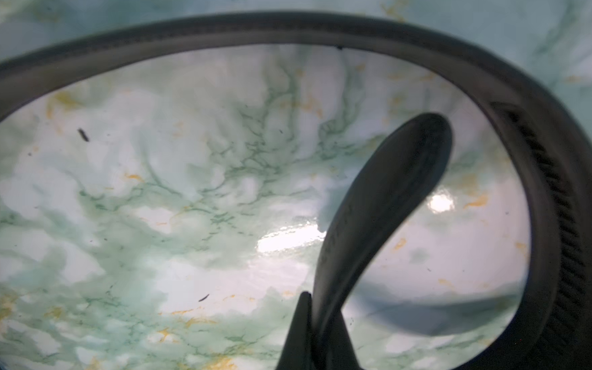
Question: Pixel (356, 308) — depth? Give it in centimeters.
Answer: 13.1 centimetres

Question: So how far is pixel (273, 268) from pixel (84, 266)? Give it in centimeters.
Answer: 12.7 centimetres

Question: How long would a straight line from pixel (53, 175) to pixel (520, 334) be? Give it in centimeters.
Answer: 26.1 centimetres

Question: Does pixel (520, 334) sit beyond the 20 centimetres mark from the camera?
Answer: no

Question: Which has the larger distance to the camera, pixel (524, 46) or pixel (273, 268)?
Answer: pixel (273, 268)

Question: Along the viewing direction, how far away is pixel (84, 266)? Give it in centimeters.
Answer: 15.8 centimetres

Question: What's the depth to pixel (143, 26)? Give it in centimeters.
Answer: 9.2 centimetres

